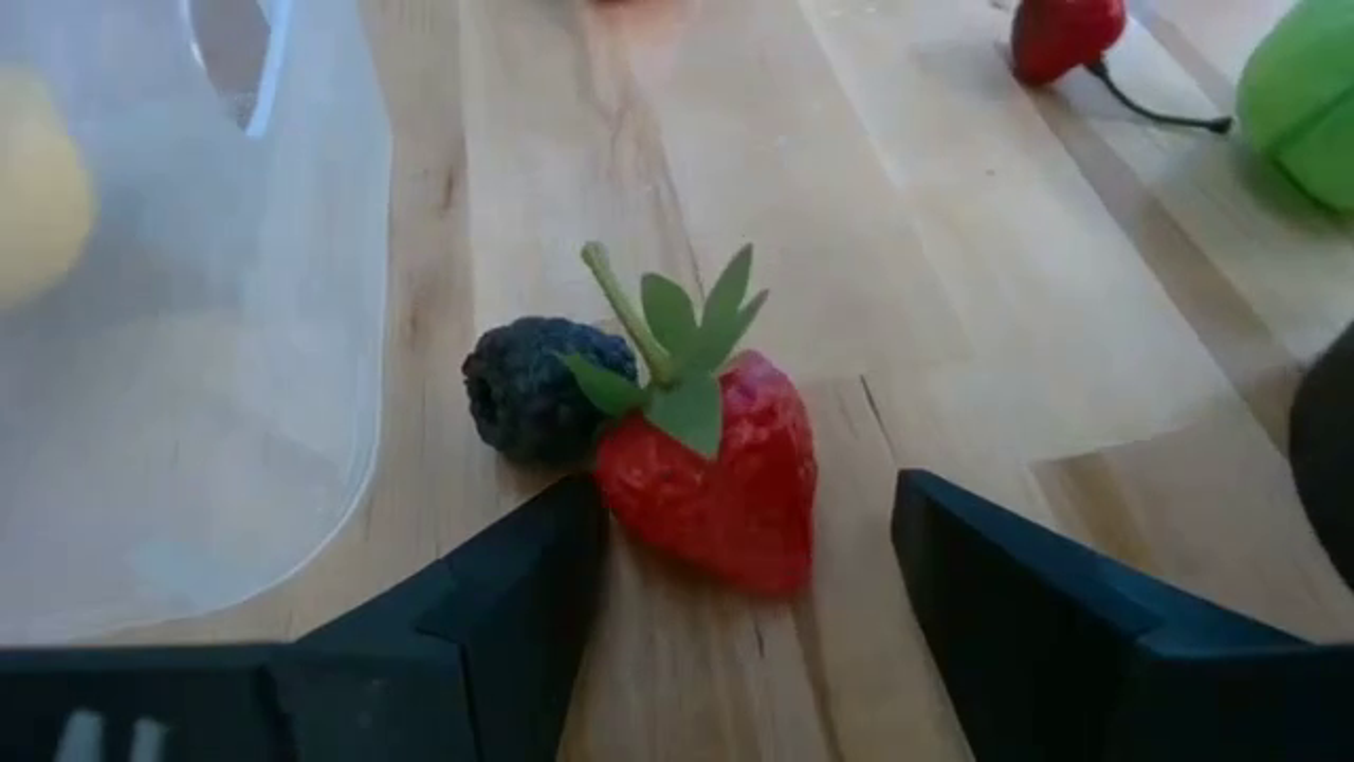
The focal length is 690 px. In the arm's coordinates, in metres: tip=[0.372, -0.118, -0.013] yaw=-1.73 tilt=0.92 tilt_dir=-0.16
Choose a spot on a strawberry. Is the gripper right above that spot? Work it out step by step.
Strawberry: at (709, 470)
Spot straight below the gripper: (757, 501)
Error right in the picture ~ -0.008 m
Error up in the picture ~ -0.002 m
Picture right, in the arm's axes = (cos(yaw), sin(yaw)) = (cos(-1.73), sin(-1.73)) = (-0.159, -0.987)
Picture up, in the arm's axes = (-sin(yaw), cos(yaw)) = (0.987, -0.159)
Move = error right * picture right + error up * picture up = -0.008 * (-0.159, -0.987) + (-0.002) * (0.987, -0.159) = (-0.001, 0.008) m
New position = tip + move = (0.372, -0.118) + (-0.001, 0.008) = (0.371, -0.110) m
Distance to move = sqrt((-0.001)**2 + 0.008**2) = 0.008 m
Lined up (within 0.02 m)? 0.008 < 0.02, so yes
